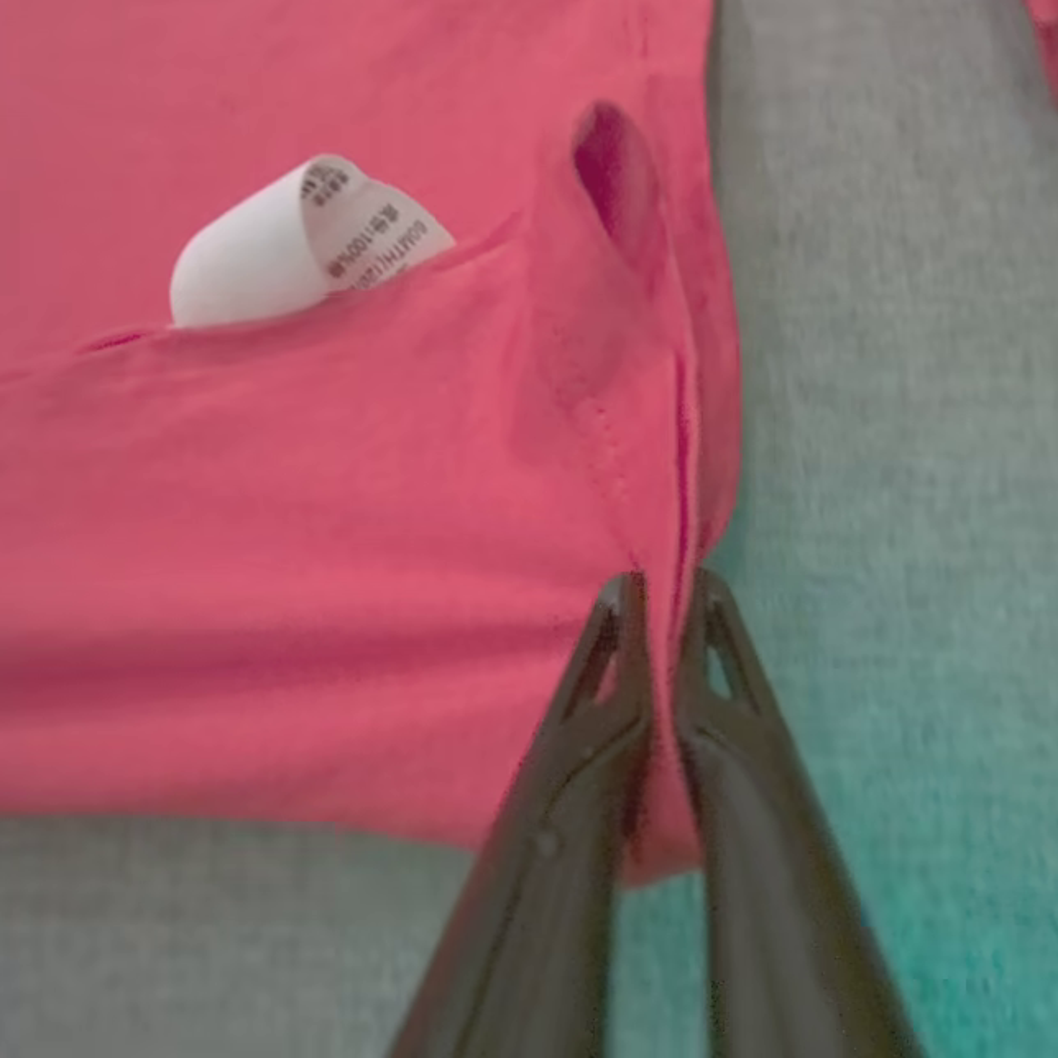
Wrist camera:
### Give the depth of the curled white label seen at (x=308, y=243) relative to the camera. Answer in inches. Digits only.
4.6

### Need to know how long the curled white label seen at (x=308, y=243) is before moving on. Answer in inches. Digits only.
1.6

